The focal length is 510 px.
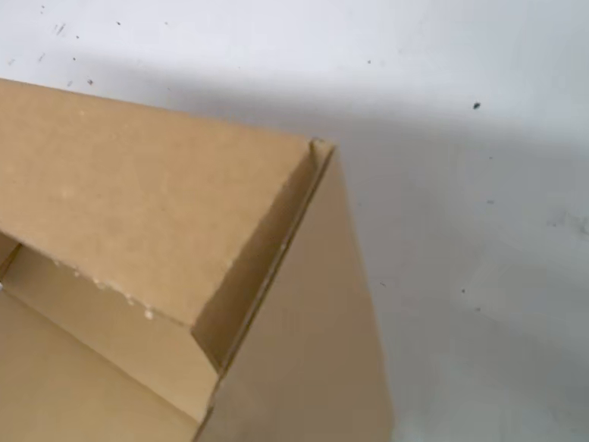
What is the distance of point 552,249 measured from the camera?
298mm

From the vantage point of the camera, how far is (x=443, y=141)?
1.116 ft

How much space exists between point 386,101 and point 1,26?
435 mm

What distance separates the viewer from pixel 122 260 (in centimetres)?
10.3

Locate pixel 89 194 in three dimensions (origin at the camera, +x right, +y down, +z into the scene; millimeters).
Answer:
(-50, -6, 117)

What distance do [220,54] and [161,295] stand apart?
1.163 feet

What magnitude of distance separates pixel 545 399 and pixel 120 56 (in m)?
0.393

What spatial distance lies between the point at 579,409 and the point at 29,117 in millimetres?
258

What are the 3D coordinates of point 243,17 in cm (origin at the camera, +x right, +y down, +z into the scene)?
(-4.6, -16.1, 43.4)

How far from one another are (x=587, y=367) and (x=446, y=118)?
150mm

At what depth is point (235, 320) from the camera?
100 millimetres

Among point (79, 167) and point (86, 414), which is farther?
point (86, 414)

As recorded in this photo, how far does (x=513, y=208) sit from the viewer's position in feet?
1.023

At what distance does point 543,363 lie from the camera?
27.2 cm

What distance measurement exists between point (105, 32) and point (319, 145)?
0.431m

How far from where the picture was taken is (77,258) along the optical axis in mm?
106

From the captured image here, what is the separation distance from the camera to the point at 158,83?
420 mm

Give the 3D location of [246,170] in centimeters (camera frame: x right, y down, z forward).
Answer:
(-1.1, -1.0, 11.1)

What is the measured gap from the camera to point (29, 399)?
0.968 ft
